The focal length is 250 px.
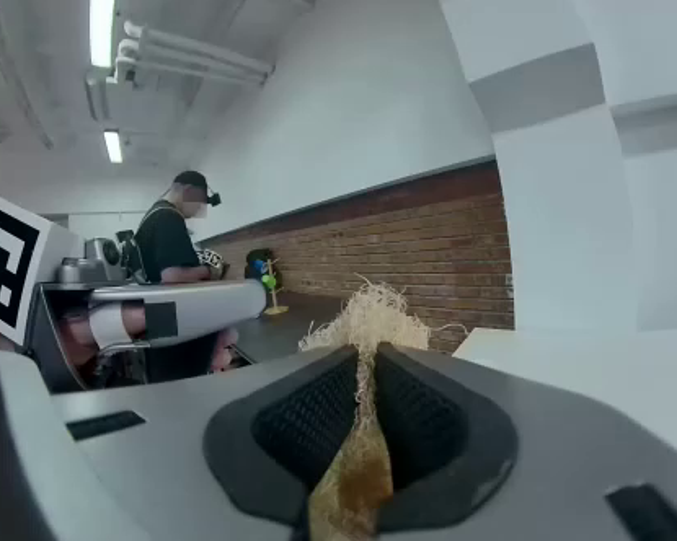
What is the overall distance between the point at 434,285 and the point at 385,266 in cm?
31.5

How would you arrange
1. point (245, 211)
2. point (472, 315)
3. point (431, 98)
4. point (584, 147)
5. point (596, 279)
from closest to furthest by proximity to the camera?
point (584, 147), point (596, 279), point (431, 98), point (472, 315), point (245, 211)

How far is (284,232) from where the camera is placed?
7.072 ft

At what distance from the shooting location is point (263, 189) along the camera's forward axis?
2.07m

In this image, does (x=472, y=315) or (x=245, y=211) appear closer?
(x=472, y=315)

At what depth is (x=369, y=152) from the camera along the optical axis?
1148 millimetres

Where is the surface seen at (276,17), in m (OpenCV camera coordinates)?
(-0.616, -2.105, 1.424)

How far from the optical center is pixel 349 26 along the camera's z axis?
3.485 ft

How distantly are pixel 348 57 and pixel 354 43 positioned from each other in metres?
0.10

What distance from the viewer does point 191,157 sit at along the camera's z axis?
4.05m

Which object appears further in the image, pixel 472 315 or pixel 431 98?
pixel 472 315

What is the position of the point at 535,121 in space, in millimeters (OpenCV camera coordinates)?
(631, -461, 544)

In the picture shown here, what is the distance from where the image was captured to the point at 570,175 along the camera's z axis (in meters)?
0.52

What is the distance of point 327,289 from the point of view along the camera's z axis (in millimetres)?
1821

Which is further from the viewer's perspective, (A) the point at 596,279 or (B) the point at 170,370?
(A) the point at 596,279

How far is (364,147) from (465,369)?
4.211ft

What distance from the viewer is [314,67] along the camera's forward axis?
1.35 m

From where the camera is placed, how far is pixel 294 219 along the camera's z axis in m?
2.01

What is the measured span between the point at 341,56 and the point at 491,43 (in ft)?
3.42

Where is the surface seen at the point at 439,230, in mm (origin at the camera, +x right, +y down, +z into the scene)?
(480, -182, 1094)

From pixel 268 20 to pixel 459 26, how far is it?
1.94 m

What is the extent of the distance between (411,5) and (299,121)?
3.431 ft

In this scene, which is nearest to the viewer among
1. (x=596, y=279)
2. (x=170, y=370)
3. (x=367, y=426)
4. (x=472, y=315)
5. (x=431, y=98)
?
(x=367, y=426)
